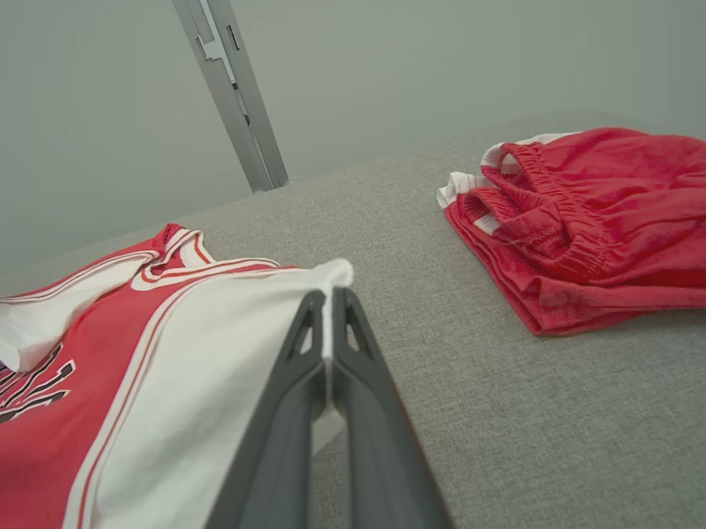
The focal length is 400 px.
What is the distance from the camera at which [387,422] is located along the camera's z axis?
6.5 cm

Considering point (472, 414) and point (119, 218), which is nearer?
point (472, 414)

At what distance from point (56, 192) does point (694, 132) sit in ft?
4.073

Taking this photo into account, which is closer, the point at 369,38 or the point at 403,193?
the point at 403,193

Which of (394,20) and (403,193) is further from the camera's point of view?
(394,20)

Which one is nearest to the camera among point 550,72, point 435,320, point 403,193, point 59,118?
point 435,320

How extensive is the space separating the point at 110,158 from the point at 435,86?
1.884 ft

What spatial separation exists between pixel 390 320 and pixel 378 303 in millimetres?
16

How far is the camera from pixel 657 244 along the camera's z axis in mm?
198

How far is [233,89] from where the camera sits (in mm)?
633

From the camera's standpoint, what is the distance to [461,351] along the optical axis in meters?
0.213

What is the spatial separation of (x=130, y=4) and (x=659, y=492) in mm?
740

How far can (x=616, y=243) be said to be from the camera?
8.21 inches

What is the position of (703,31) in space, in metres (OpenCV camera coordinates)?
(0.616, -0.409, 0.721)

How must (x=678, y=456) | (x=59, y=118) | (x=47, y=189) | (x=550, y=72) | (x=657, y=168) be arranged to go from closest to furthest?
(x=678, y=456)
(x=657, y=168)
(x=59, y=118)
(x=47, y=189)
(x=550, y=72)

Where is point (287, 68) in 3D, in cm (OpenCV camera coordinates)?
(-10.6, -31.7, 63.5)

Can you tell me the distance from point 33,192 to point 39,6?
0.306m

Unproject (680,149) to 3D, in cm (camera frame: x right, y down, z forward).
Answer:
(21.0, -7.4, 26.8)

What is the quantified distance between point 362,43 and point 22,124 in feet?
1.864

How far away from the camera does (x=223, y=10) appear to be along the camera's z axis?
57.0 cm

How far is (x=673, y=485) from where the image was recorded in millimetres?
156

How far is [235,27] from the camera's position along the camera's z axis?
58.6cm

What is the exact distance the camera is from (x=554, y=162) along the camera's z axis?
0.276 meters
